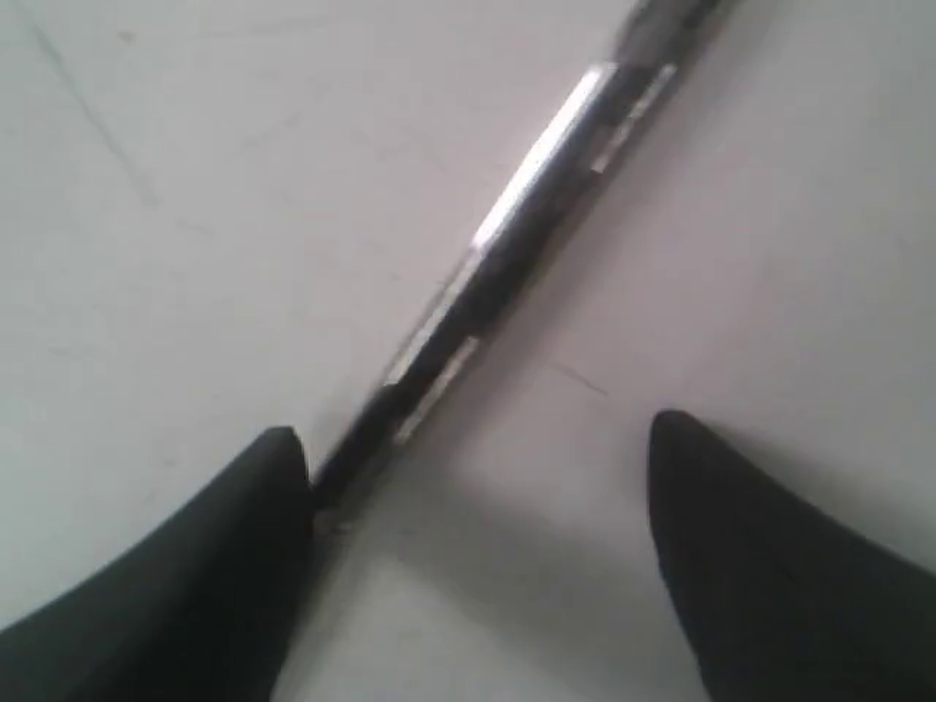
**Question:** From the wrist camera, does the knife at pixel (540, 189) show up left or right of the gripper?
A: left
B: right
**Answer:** B

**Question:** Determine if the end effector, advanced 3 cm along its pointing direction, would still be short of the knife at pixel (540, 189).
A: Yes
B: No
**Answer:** B

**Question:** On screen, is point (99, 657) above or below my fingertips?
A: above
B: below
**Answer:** B

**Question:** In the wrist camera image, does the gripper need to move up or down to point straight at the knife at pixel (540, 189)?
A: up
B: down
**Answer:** A

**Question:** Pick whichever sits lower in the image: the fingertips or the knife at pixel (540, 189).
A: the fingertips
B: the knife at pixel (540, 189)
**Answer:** A

